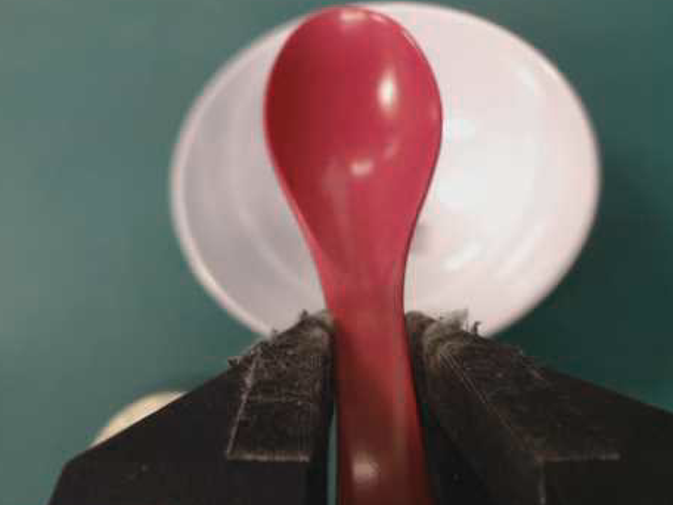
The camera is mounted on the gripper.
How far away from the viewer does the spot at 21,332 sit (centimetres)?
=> 40.1 centimetres
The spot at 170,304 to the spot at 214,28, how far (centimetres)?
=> 14.9 centimetres
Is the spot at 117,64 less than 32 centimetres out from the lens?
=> no
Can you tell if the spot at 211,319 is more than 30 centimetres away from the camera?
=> yes
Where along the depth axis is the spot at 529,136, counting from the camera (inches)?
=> 15.2 inches
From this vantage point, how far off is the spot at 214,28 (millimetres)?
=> 473 millimetres
